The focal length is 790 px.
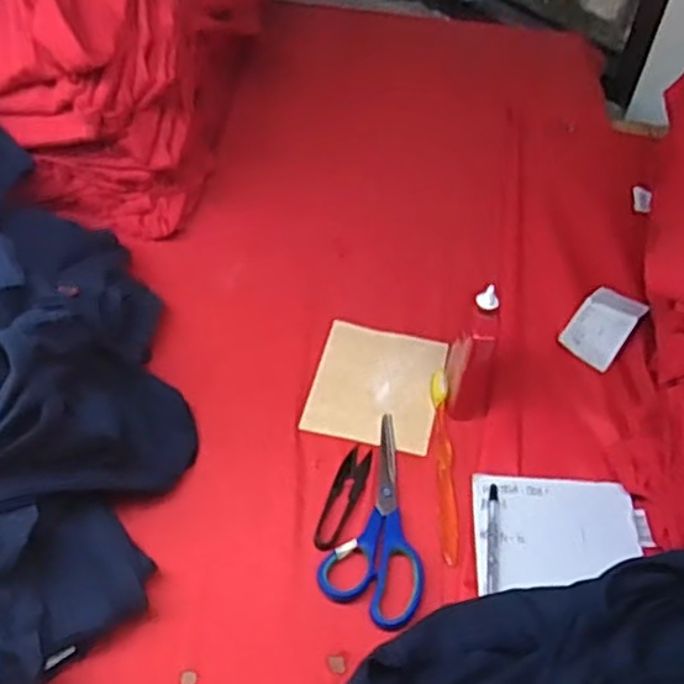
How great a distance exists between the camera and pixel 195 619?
527 mm

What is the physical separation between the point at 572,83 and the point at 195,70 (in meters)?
0.492

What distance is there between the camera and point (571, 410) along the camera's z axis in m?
0.675

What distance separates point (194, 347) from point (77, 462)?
0.203 meters

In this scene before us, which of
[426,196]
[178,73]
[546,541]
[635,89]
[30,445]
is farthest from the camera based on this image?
[635,89]

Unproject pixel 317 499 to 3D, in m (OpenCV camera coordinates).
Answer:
(-0.019, 0.124, 0.598)

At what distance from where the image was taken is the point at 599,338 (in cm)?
73.3

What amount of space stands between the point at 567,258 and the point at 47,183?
49.9cm

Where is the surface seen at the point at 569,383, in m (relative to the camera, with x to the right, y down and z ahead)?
(0.200, 0.041, 0.698)

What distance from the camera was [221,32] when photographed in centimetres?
84.4

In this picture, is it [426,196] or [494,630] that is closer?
[494,630]

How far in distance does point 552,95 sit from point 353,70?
0.245m

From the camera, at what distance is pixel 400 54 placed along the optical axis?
109.7 centimetres

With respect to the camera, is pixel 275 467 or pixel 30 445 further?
pixel 275 467

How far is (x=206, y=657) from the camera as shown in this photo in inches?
20.08

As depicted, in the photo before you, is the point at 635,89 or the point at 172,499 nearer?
the point at 172,499

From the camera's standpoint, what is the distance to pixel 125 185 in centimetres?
77.0

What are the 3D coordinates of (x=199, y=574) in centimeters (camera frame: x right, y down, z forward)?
(-10.3, 16.9, 54.8)

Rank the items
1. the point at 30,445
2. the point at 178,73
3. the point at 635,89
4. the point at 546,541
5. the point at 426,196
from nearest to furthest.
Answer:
the point at 30,445
the point at 546,541
the point at 178,73
the point at 426,196
the point at 635,89

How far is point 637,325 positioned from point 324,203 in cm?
33.6

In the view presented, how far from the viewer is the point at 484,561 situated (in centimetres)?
56.3

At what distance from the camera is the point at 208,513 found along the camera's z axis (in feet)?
1.916

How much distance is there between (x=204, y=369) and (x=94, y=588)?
231 millimetres
